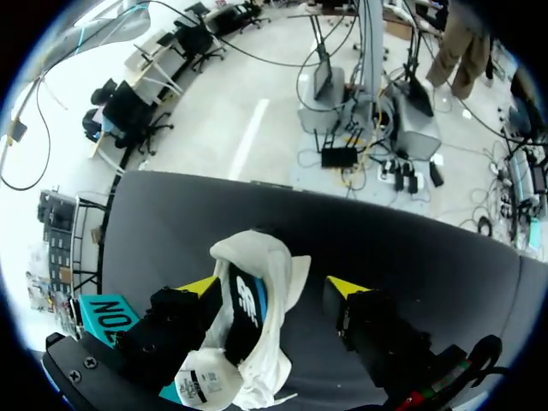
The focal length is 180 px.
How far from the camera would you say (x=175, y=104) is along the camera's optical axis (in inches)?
77.31

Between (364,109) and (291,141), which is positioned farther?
(291,141)

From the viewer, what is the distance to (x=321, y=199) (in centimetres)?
23.8

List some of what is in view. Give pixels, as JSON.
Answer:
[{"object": "sneaker", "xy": [256, 320]}]

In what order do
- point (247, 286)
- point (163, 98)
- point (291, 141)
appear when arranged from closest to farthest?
1. point (247, 286)
2. point (291, 141)
3. point (163, 98)

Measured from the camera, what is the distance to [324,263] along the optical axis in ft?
0.708

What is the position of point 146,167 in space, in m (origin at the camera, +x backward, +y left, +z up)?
(-1.764, 1.561, 0.523)

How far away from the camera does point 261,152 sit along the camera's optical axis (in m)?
1.217

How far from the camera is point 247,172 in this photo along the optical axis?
122.7 centimetres

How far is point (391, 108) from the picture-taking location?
68.9 centimetres

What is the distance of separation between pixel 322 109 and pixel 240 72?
5.215 feet

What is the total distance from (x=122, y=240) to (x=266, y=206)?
46.9 cm

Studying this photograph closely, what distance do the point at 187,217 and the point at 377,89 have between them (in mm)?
938

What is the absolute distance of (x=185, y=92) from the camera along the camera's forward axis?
196.3cm

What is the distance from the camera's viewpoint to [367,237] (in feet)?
0.674

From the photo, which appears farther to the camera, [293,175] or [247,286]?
[293,175]

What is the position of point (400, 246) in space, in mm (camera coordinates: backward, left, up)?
(-188, -160, -46)

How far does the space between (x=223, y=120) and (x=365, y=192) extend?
1363 mm
